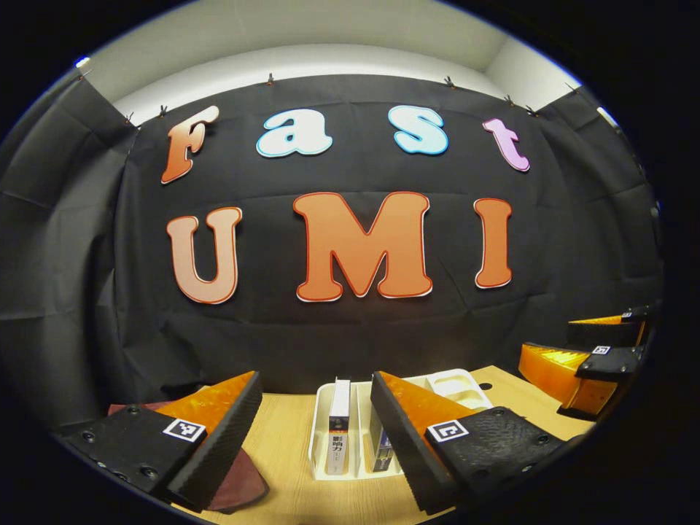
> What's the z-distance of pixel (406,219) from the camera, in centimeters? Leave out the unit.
60.9
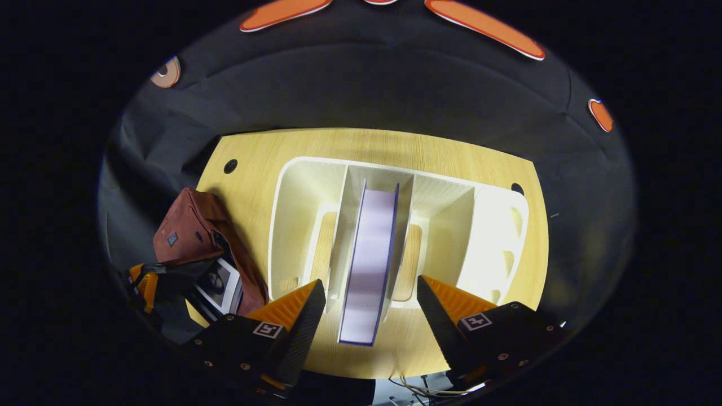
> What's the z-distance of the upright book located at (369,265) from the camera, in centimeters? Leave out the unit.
13.4
